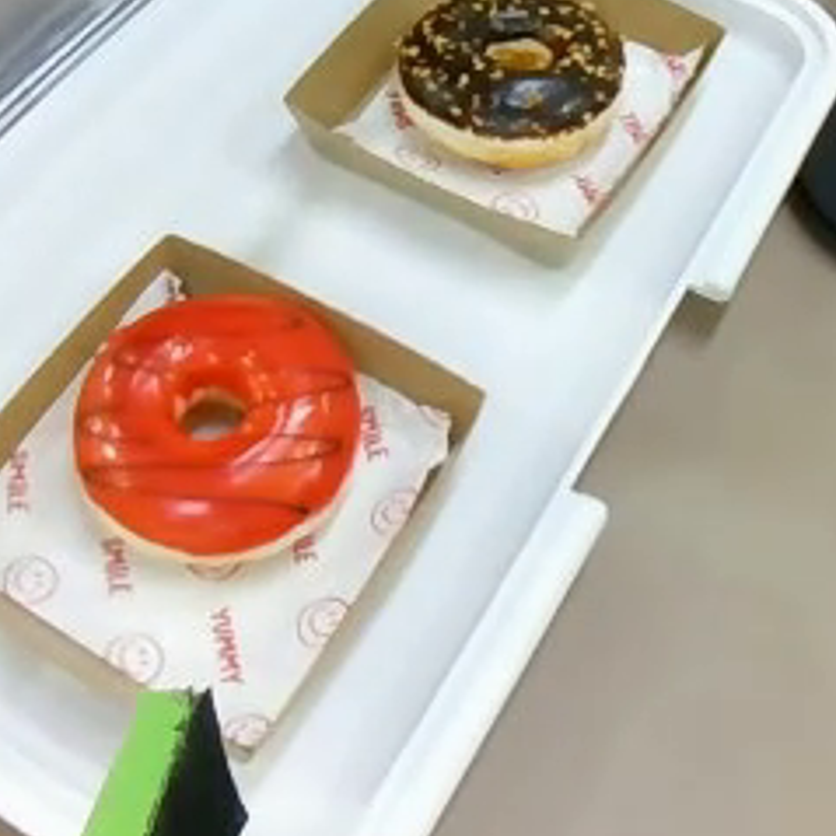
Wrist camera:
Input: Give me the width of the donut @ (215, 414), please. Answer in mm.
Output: approximately 91 millimeters
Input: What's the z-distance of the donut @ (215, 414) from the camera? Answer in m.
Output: approximately 0.41 meters
